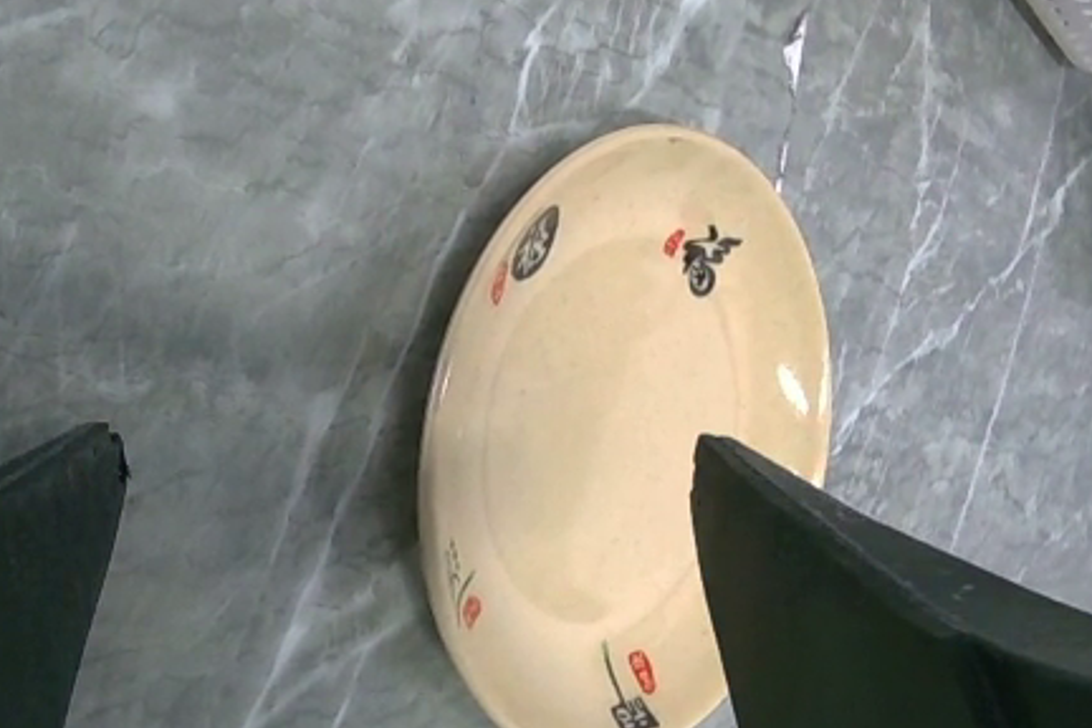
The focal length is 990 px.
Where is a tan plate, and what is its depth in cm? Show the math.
Pixel: (640, 309)
Edge pixels: (493, 718), (744, 157)
Size in the image = √((744 − 493)² + (718 − 157)²) = 615 px
Physical size ≈ 14.7 cm
Depth = focal length × physical size ÷ size in the image = 990 × 14.7 ÷ 615 = 23.7 cm
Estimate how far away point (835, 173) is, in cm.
31.5
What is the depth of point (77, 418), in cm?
16.3
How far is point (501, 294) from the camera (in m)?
0.213
